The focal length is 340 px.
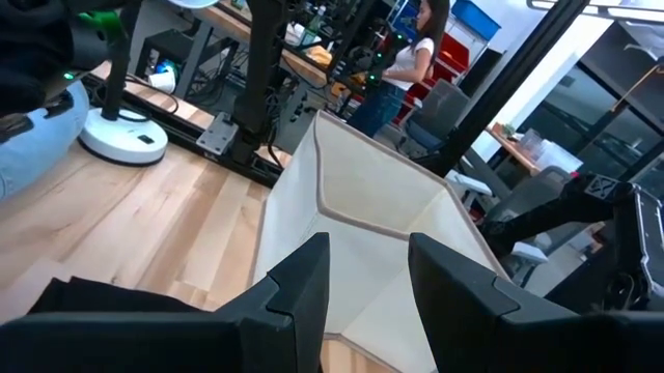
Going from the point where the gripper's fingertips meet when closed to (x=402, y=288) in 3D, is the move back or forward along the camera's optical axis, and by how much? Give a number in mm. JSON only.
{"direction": "forward", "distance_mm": 362}

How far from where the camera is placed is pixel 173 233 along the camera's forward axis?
0.506 meters

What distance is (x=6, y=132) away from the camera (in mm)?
269

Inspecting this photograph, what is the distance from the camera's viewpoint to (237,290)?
485mm

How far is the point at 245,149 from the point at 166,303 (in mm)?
380

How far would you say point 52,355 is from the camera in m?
0.036

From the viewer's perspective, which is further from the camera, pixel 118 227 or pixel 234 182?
pixel 234 182

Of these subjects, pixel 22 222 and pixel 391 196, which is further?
pixel 391 196

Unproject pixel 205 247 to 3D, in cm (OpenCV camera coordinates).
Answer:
(-20.0, 8.8, 51.8)

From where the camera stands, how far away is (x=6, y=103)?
0.213 m

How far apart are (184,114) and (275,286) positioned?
84.1 cm

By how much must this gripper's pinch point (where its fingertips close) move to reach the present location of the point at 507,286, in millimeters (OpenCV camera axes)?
(25, 0, -42)

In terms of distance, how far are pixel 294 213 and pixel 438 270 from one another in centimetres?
39.7

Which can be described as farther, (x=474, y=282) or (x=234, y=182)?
(x=234, y=182)

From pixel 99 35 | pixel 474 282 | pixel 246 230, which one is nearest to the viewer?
pixel 474 282

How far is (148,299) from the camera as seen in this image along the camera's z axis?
396 mm

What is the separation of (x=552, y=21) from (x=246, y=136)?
1.953 ft

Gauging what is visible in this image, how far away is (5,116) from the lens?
0.228 metres

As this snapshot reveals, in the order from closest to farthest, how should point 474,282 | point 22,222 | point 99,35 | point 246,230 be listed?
point 474,282, point 99,35, point 22,222, point 246,230

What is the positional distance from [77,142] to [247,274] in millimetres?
355

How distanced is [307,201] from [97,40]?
26.7 centimetres

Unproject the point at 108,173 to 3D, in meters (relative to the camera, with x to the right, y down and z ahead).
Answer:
(-0.361, -0.027, 0.528)

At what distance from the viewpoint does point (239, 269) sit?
1.692 feet

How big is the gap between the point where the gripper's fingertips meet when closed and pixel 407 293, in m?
0.395

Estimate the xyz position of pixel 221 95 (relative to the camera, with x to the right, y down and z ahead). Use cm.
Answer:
(-105.8, -87.9, 310.4)

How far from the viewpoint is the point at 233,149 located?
0.723 meters

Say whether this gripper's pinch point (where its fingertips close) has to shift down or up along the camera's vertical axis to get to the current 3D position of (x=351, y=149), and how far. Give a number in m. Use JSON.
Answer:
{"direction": "up", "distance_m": 0.098}
